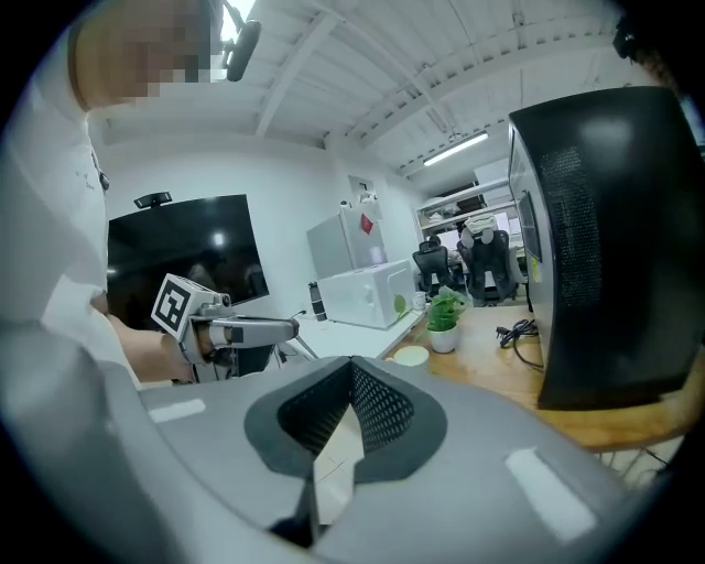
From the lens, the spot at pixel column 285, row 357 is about 1.43m away.
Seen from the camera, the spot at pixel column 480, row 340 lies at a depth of 0.44m.
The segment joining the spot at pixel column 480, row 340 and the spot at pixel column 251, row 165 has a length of 2.16m.
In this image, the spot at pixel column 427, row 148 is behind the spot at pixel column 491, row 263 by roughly 1.27m.
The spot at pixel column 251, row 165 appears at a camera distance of 1.34m.
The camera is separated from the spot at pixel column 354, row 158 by 2.07m.
